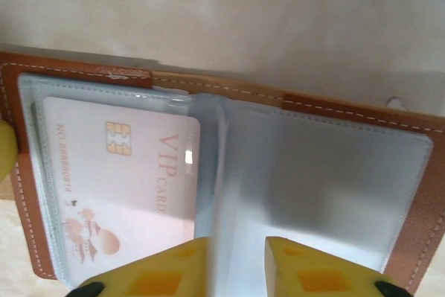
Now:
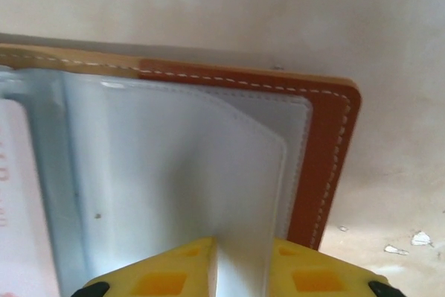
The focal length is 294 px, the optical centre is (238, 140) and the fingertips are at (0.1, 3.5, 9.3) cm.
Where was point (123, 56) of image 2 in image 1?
[272, 87]
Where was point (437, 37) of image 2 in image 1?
out of view
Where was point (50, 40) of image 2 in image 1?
[219, 72]
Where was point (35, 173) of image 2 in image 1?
[195, 172]
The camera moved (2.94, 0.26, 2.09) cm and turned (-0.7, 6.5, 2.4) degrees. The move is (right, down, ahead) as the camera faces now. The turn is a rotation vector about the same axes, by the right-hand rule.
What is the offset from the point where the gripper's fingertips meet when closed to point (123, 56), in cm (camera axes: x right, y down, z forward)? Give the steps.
Same point in image 1: (272, 87)
Lens distortion: small
Without the rotation = (272, 87) rotated by (0.7, -6.5, -2.4) degrees = (236, 83)
Parallax in x = 236 - 123 = 113 px
Pixels from centre = 236 - 238 = -2 px
Depth = (focal length · move right - pixels from centre · move ahead) / parallax = (294 · 2.94 - (-2) · 2.09) / 113 = (864.36 - (-4.18)) / 113 = 868.54 / 113 = 7.7 cm
Right of the camera = (x - centre x) · depth / focal length = (123 - 238) · 7.7 / 294 = -3.0 cm
Down from the camera = (y - centre y) · depth / focal length = (56 - 140) · 7.7 / 294 = -2.2 cm
From the fingertips = (right, down, depth) - fingertips = (-3.0, -2.2, 7.7) - (0.1, 3.5, 9.3) = (-3.1, -5.7, -1.6) cm
Would the fingertips close on that exact spot? no
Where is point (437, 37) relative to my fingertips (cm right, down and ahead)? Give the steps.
Same point in image 1: out of view, so can't triangulate
Estimated depth ≈ 7.9 cm
Right of the camera = (x - centre x) · depth / focal length = (437 - 238) · 7.9 / 294 = 5.3 cm
Down from the camera = (y - centre y) · depth / focal length = (37 - 140) · 7.9 / 294 = -2.8 cm
From the fingertips = (right, down, depth) - fingertips = (5.3, -2.8, 7.9) - (0.1, 3.5, 9.3) = (5.2, -6.3, -1.4) cm
Would the fingertips close on that exact spot? no
